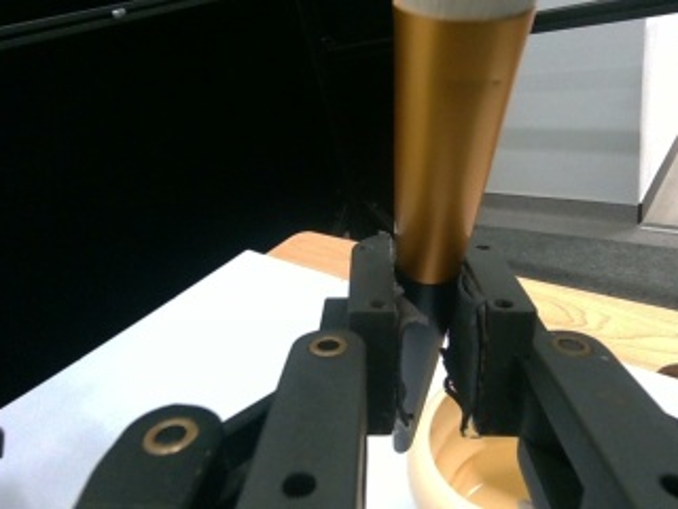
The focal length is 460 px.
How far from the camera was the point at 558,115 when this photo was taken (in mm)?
1529

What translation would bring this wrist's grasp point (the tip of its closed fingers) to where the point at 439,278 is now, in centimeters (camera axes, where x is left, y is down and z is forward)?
(-0.1, -0.2, -2.2)

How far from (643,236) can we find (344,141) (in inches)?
41.58

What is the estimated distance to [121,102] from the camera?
1.074m

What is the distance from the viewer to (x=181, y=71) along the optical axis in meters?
1.153

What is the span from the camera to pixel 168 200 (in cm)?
118.8

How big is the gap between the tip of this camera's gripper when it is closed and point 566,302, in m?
0.377

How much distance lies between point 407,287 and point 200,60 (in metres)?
1.242

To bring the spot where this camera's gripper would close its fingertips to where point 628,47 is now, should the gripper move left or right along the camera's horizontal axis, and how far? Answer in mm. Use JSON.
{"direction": "right", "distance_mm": 840}

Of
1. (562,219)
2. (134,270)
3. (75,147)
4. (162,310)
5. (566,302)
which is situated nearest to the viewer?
(566,302)

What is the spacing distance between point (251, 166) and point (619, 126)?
117.2cm

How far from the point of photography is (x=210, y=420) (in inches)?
2.36

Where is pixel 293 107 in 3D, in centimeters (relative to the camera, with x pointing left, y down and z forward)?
(13.3, -44.3, 139.8)

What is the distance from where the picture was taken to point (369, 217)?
162.5 cm

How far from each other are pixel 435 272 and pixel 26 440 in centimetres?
51.3

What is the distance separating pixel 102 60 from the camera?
3.399ft

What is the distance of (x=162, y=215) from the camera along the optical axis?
3.882 ft

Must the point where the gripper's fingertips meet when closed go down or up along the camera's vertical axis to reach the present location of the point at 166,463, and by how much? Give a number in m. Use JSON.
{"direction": "down", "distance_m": 0.017}

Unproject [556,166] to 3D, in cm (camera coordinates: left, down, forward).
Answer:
(-80.1, -32.5, 163.1)

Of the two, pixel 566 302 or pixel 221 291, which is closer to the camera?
pixel 566 302

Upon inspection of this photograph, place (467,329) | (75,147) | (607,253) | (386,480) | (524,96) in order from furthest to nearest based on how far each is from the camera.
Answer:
(524,96) → (607,253) → (75,147) → (386,480) → (467,329)

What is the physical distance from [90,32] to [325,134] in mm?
697

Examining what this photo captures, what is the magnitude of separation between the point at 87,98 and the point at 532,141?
1395 millimetres

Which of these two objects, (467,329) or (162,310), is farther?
(162,310)

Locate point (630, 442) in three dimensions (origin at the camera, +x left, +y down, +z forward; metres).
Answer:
(-0.033, 0.021, 0.050)

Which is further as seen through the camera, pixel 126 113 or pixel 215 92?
pixel 215 92

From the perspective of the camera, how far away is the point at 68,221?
104.1 cm
